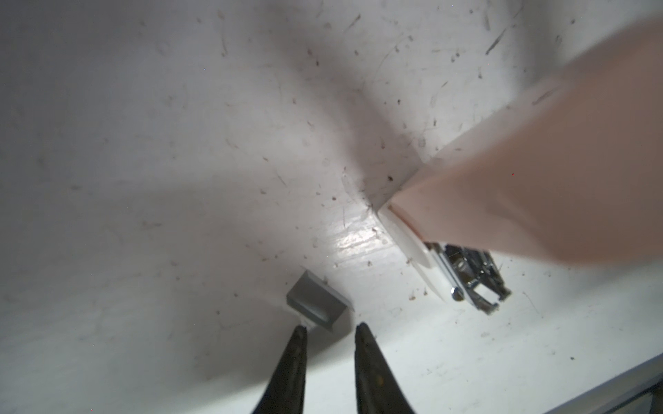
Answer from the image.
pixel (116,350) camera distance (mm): 81
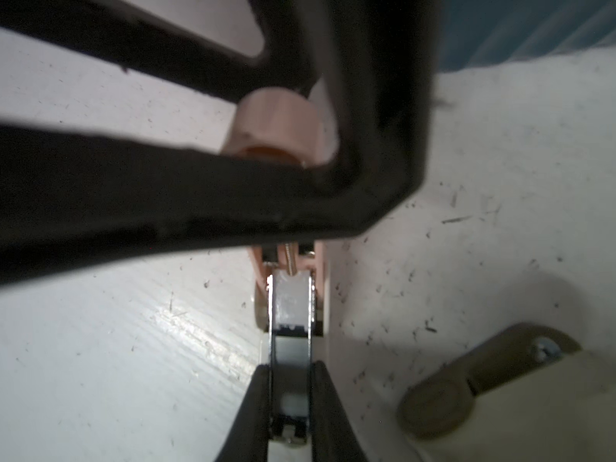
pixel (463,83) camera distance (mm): 117
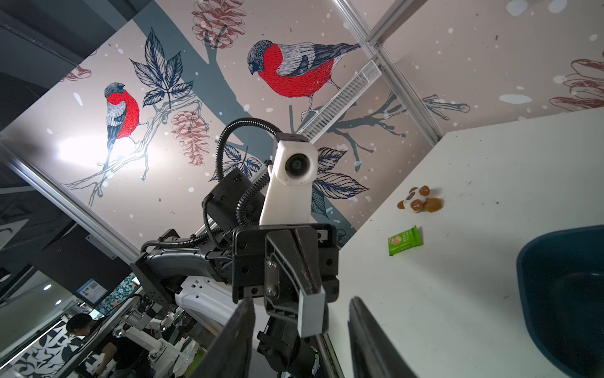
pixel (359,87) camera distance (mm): 681
